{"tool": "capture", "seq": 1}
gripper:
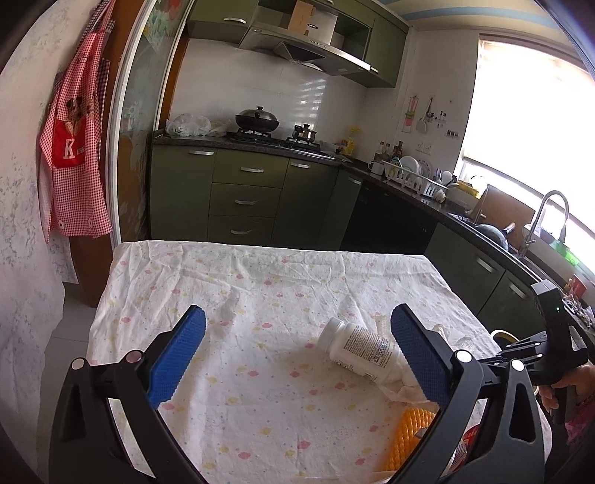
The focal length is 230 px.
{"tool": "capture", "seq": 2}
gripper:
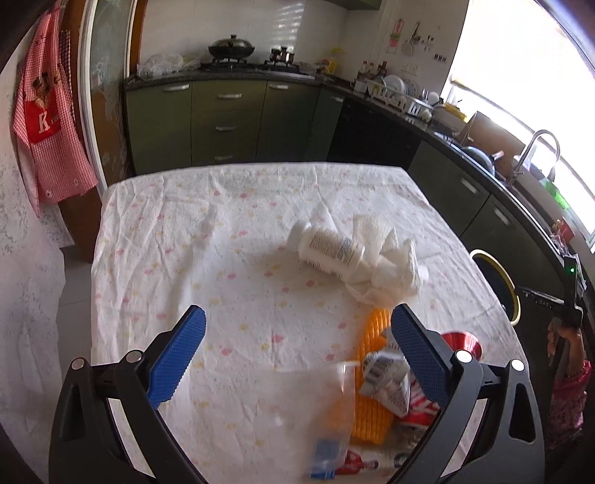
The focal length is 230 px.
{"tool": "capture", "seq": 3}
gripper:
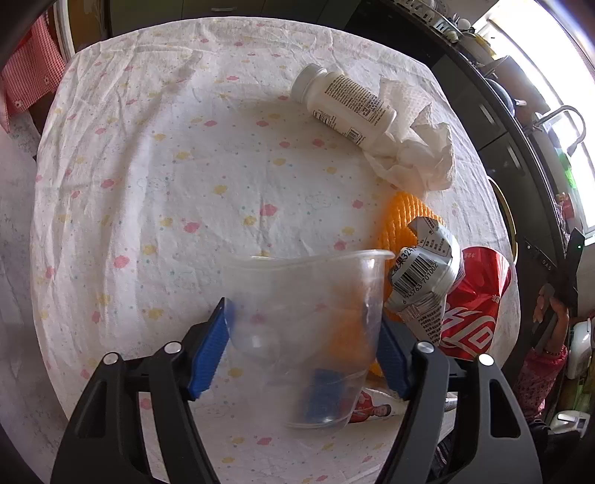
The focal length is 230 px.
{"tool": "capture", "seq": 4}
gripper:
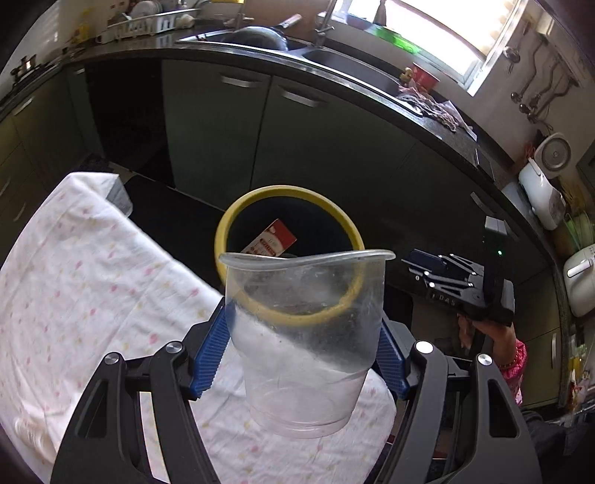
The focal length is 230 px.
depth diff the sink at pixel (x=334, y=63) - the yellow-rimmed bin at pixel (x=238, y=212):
1.0ft.
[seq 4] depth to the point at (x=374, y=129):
1.7ft.
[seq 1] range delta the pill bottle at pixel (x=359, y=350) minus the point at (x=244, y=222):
-4.4ft.
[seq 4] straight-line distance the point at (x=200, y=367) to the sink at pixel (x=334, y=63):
3.2ft.
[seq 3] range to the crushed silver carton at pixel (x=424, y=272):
0.4ft.
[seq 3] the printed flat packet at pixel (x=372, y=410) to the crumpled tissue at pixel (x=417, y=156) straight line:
0.6ft.
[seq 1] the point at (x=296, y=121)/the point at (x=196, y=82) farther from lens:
The point at (x=296, y=121).
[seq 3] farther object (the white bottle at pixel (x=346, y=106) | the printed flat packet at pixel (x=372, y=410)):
The white bottle.
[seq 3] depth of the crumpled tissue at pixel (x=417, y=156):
0.5ft.
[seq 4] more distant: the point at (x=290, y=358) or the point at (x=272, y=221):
The point at (x=272, y=221).
